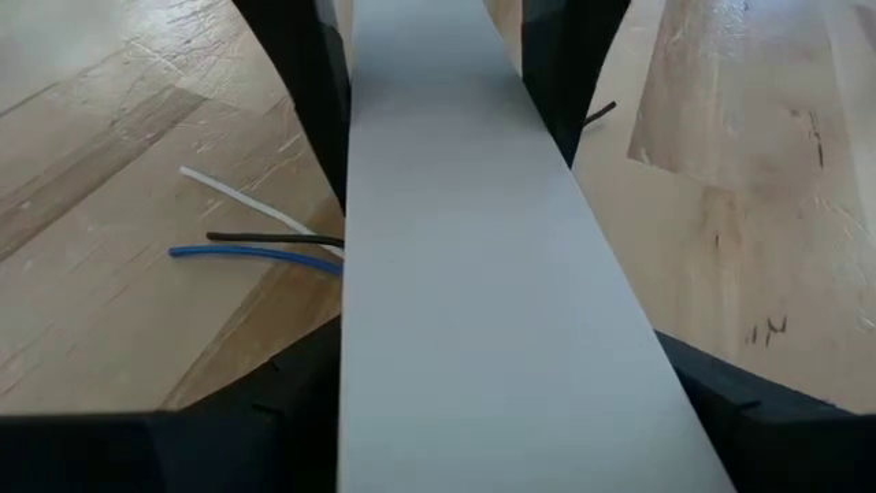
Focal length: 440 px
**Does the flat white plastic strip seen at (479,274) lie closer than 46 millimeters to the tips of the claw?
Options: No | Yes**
Yes

